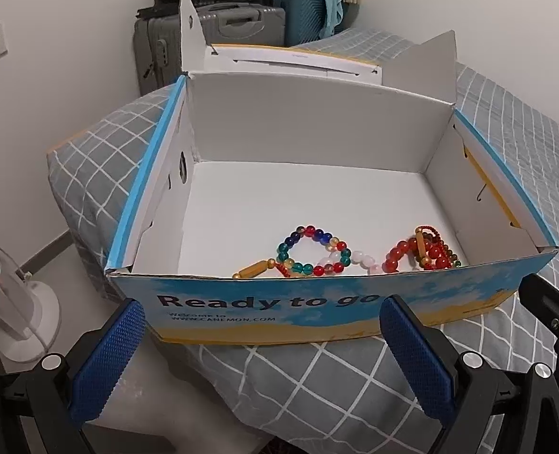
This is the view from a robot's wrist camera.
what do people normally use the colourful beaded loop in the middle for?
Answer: it's normally worn around the wrist as jewellery.
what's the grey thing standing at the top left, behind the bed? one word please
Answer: suitcase
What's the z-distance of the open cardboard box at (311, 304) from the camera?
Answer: 16.5 centimetres
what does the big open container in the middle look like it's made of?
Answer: printed cardboard
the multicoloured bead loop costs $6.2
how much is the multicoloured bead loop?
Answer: it costs $6.2.
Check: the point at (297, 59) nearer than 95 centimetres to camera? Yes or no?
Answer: Yes
